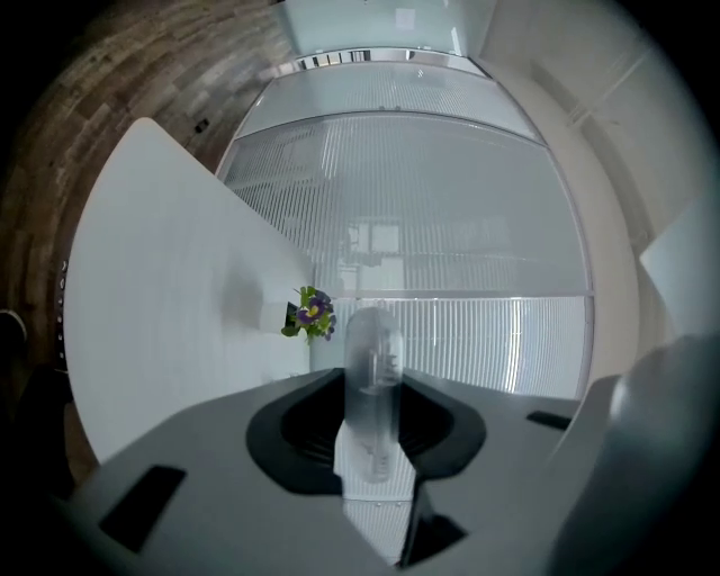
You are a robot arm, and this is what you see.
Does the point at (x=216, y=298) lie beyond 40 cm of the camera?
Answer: No
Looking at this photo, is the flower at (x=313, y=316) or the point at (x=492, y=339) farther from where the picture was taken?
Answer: the point at (x=492, y=339)
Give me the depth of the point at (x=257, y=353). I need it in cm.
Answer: Estimated at 32.0 cm.
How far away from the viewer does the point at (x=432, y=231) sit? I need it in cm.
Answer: It's roughly 62.1 cm from the lens.
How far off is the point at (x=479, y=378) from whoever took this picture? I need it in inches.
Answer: 21.4 in, roughly.
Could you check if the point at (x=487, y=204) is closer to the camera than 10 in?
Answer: No
